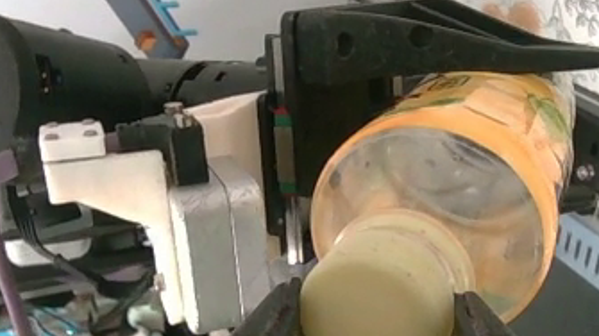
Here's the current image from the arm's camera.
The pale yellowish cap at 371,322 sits 0.013 m from the gripper's fingertips.
